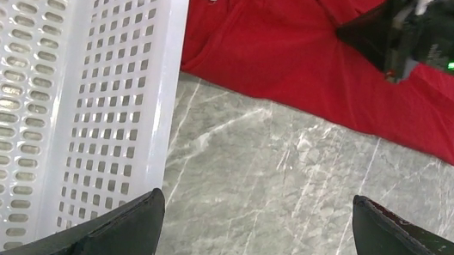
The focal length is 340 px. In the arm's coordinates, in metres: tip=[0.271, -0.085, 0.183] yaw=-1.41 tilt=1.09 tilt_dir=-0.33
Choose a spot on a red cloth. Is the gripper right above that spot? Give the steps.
Red cloth: pixel (263, 42)
Going straight down, the gripper lands at: (126, 183)
Offset right in the image ≈ 0.132 m
Offset up in the image ≈ 0.147 m
Image right, in the arm's axes = (cos(yaw), sin(yaw)) = (cos(-1.41), sin(-1.41)) = (0.160, -0.987)
Image up, in the arm's axes = (-sin(yaw), cos(yaw)) = (0.987, 0.160)
Move = offset right × image right + offset up × image up = 0.132 × (0.160, -0.987) + 0.147 × (0.987, 0.160) = (0.166, -0.107) m
New position = tip + move = (0.271, -0.085) + (0.166, -0.107) = (0.437, -0.192) m
Length of the move = √(0.166² + (-0.107)²) = 0.197 m
Lined up (within 0.02 m)? 0.197 ≥ 0.02, so no
